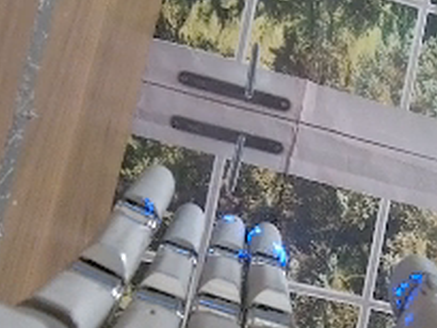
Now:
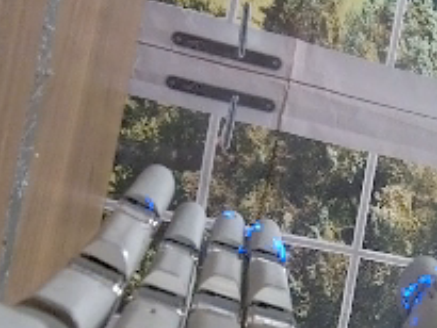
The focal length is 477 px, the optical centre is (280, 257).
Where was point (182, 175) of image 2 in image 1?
hidden
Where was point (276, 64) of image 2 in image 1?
[284, 106]
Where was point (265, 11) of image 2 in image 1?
[275, 52]
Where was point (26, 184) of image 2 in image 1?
[0, 235]
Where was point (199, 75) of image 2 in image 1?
[205, 116]
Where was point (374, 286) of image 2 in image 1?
out of view
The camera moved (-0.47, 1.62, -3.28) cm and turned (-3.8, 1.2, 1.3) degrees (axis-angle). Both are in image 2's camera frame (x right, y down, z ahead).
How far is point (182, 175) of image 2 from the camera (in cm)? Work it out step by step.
In image 1: hidden, so can't triangulate
Depth ≈ 54.2 cm
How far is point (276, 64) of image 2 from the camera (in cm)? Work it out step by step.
In image 1: (284, 106)
Lens distortion: small, but non-square pixels can throw off triangulation
Depth ≈ 55.0 cm
